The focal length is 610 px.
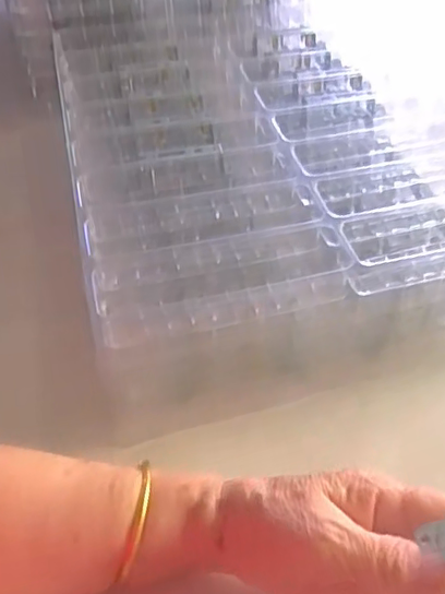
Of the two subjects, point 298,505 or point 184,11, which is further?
point 184,11

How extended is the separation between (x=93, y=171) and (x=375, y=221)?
24.2cm

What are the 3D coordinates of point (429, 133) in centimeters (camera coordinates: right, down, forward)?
(18.7, -14.7, 52.7)

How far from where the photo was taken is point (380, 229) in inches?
18.42

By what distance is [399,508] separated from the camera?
0.303 meters

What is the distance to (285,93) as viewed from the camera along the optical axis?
1.974ft

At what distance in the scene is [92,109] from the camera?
58.4 centimetres

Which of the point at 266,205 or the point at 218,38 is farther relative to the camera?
the point at 218,38

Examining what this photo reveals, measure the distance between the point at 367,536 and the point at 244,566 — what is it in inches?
2.90

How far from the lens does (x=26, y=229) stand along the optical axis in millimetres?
601

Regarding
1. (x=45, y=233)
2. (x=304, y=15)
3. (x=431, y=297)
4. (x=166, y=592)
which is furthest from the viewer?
(x=304, y=15)

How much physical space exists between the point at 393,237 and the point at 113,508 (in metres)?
0.274

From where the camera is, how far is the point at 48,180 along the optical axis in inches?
25.58

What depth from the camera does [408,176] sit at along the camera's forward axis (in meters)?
0.501

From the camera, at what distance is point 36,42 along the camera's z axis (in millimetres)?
682

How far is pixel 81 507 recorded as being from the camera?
0.343 meters

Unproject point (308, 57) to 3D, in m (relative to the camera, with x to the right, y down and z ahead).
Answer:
(0.092, -0.256, 0.633)

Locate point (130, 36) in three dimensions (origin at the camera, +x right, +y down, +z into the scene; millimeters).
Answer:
(-101, -291, 679)

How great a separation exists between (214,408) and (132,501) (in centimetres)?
12.2

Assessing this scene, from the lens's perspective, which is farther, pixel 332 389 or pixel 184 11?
pixel 184 11

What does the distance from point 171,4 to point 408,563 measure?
2.036 feet

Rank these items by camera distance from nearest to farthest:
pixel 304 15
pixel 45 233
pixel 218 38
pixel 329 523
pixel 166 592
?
1. pixel 329 523
2. pixel 166 592
3. pixel 45 233
4. pixel 218 38
5. pixel 304 15

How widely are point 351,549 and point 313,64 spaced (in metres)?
0.509
